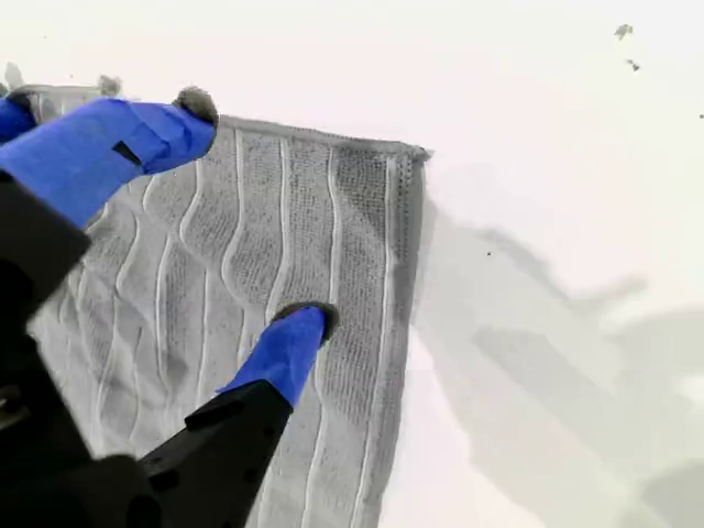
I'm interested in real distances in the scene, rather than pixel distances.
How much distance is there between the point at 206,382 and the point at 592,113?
0.211 metres

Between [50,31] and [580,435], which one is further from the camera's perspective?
[50,31]

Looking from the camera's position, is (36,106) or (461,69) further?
(36,106)

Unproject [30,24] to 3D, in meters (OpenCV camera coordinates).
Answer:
(-0.185, -0.136, 0.282)

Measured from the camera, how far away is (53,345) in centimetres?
34.5

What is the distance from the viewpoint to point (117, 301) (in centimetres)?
28.7

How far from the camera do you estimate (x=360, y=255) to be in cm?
18.7

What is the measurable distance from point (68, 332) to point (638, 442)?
1.072 feet

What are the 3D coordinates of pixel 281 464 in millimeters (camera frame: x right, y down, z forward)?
(-36, 96, 237)

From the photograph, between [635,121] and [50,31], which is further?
[50,31]

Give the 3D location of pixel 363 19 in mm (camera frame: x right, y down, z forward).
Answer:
(3, -83, 169)

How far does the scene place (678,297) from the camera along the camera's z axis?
134mm

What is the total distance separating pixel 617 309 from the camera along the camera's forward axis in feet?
0.470

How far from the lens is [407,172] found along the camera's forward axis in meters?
0.169

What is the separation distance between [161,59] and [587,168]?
189 millimetres

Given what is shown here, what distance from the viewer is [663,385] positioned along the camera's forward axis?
14.0 cm

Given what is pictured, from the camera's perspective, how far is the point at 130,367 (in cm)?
29.9

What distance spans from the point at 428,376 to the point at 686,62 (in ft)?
0.402

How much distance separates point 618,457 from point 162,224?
21.6 cm

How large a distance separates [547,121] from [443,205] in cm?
4.0

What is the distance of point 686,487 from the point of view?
0.142 metres
